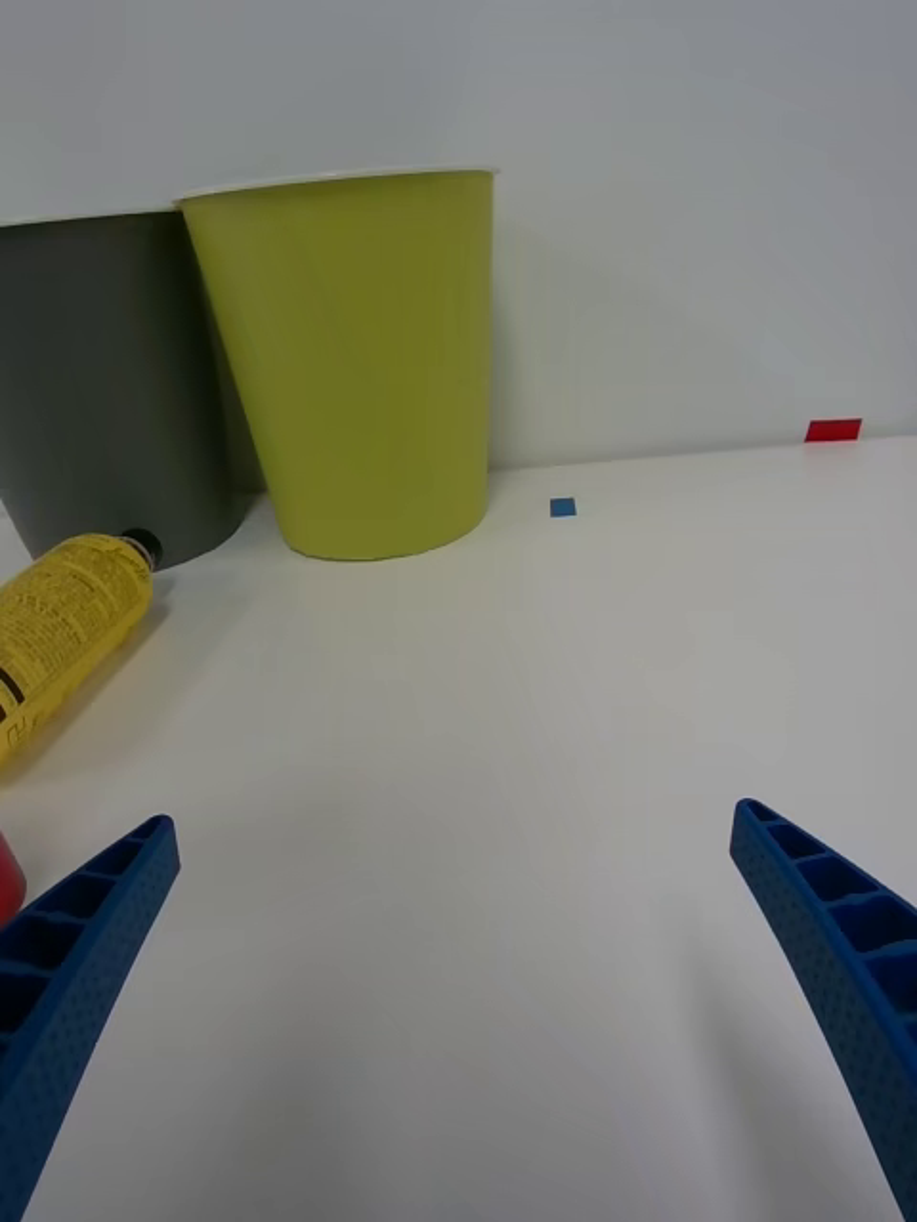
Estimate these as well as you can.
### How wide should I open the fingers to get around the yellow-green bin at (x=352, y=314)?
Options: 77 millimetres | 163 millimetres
163 millimetres

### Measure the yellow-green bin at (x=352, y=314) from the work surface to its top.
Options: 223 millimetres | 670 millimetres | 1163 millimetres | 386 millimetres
223 millimetres

